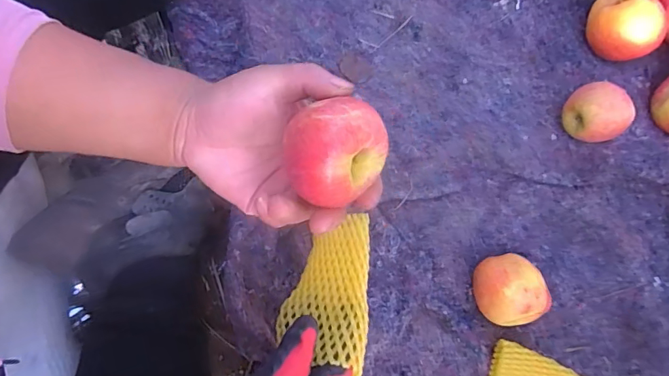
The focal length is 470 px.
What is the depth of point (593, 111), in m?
0.497
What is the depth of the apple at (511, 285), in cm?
47.7
